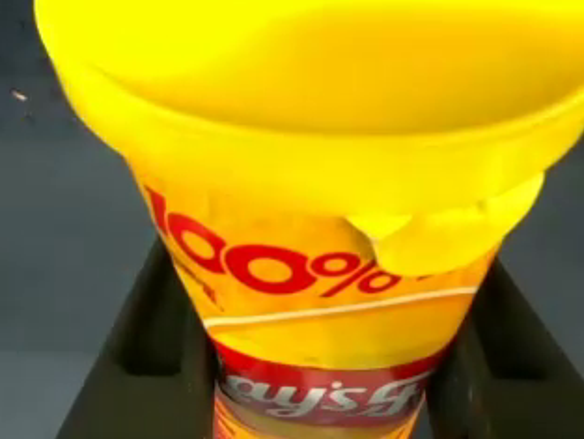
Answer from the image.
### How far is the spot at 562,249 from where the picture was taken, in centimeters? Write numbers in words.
Thirty-three centimetres.

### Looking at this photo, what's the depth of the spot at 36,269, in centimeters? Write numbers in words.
Thirty-two centimetres.

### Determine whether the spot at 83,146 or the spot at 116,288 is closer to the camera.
The spot at 116,288.

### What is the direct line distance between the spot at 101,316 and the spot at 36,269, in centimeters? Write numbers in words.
Five centimetres.

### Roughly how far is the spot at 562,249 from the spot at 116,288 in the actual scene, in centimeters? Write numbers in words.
Twenty-four centimetres.

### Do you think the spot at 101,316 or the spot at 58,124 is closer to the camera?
The spot at 101,316.

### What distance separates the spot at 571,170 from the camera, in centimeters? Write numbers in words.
Thirty-six centimetres.

